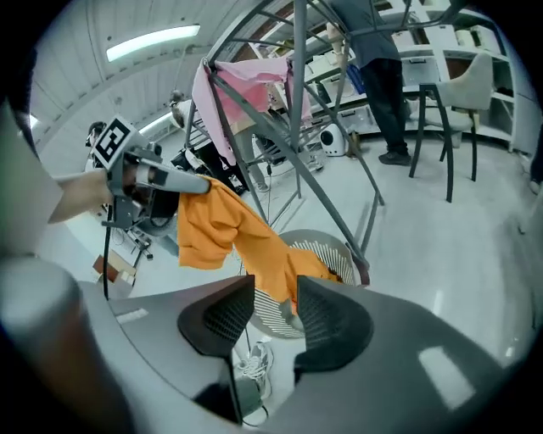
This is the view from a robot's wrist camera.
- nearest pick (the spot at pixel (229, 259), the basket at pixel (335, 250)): The basket at pixel (335, 250)
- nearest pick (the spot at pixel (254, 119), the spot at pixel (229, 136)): The spot at pixel (254, 119)
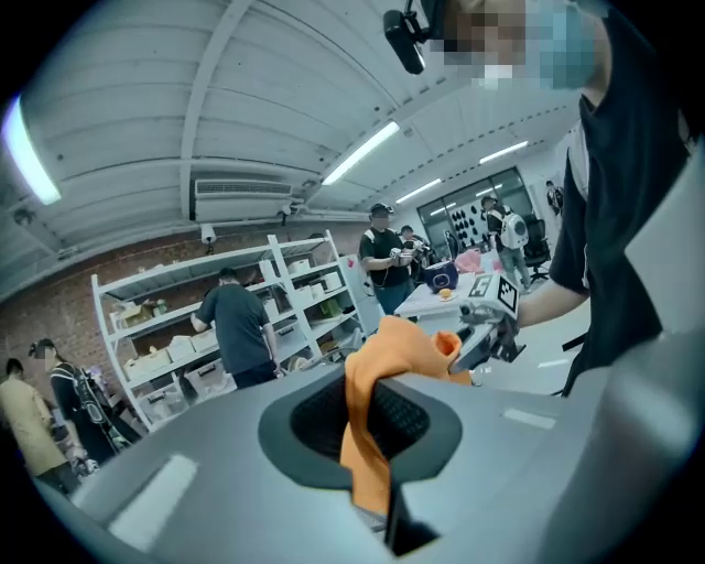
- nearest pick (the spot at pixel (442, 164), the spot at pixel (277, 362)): The spot at pixel (277, 362)
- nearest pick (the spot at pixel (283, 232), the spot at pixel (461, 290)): The spot at pixel (461, 290)
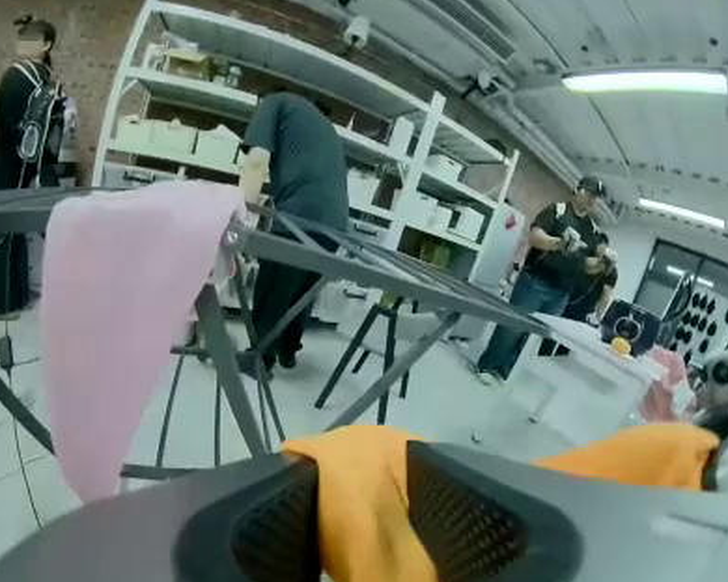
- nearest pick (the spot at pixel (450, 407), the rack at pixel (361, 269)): The rack at pixel (361, 269)
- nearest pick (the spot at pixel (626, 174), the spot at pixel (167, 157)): The spot at pixel (167, 157)
